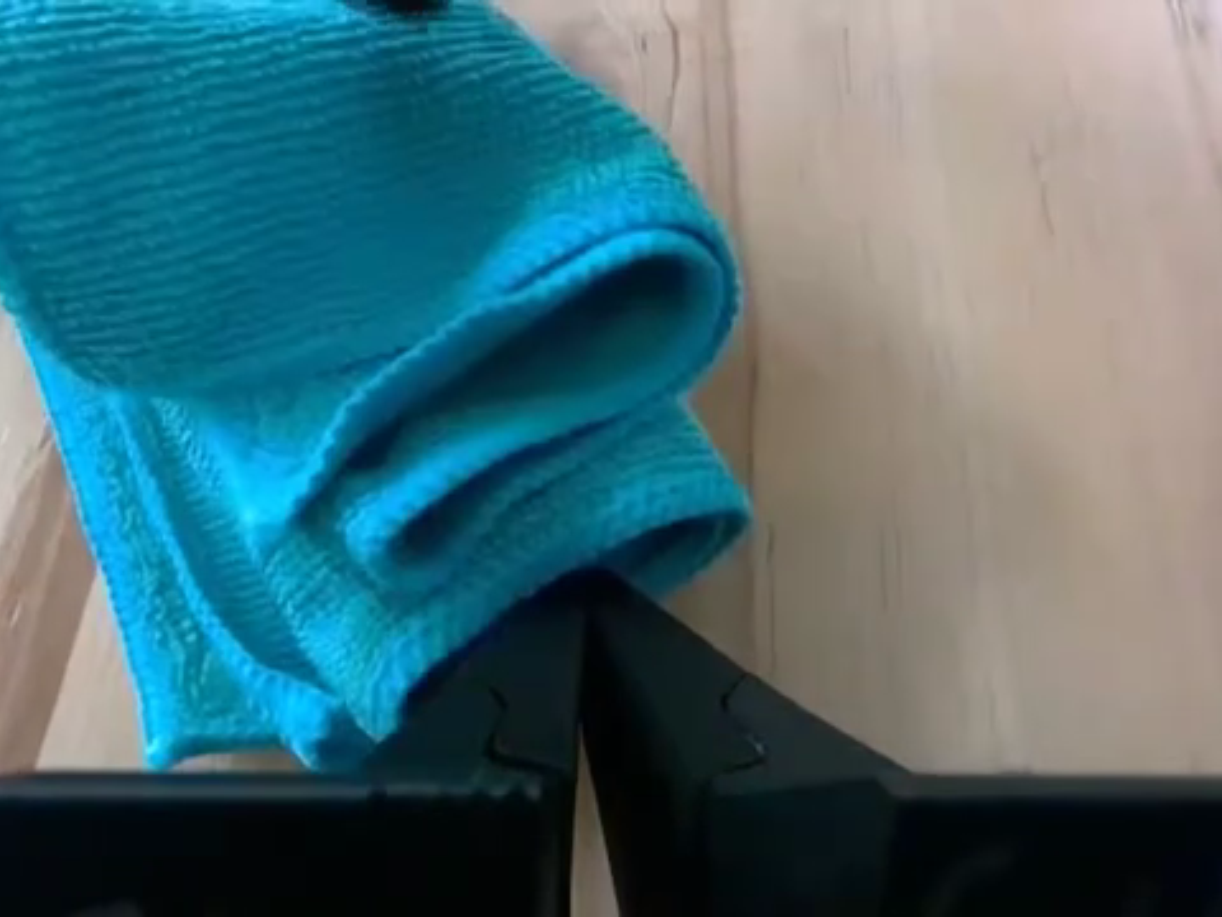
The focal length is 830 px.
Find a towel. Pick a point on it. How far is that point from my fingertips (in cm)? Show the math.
Where the fingertips would meet: at (592, 611), depth ≈ 11.0 cm
Towel: at (352, 253), depth ≈ 9.4 cm
Ahead = object depth - fingertip depth = 9.4 - 11.0 = -1.6 cm
Right of the fingertips ≈ -2.9 cm
Down from the fingertips ≈ -4.3 cm
Straight-line distance = sqrt(ahead^2 + right^2 + down^2) = sqrt((-1.6)^2 + (-2.9)^2 + (-4.3)^2) = 5.4 cm
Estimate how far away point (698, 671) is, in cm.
7.4
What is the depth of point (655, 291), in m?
0.099
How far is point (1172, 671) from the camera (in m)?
0.108
